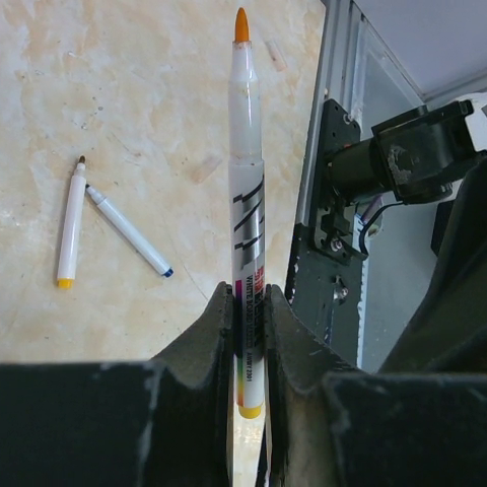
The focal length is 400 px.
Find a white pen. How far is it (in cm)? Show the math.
Position in the image: (117, 218)
Edge pixels: (86, 186), (170, 275)
Size in the image = √((170 − 86)² + (275 − 186)²) = 122 px
Real size ≈ 8.4 cm
Distance from the camera = focal length × real size ÷ size in the image = 400 × 8.4 ÷ 122 = 27.5 cm
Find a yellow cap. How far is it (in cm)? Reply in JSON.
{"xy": [63, 283], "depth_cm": 23.9}
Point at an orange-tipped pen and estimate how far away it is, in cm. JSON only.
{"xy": [242, 27], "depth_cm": 9.2}
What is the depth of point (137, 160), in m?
0.294
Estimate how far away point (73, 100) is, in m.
0.267
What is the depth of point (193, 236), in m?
0.319
